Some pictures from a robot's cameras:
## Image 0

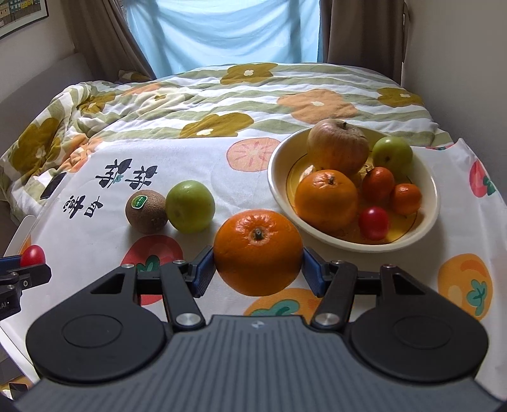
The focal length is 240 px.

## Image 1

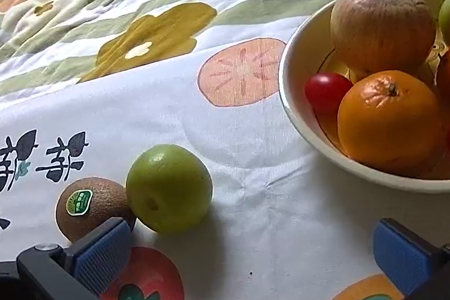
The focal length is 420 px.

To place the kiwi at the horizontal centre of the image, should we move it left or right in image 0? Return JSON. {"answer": "right"}
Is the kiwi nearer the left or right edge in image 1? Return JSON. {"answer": "left"}
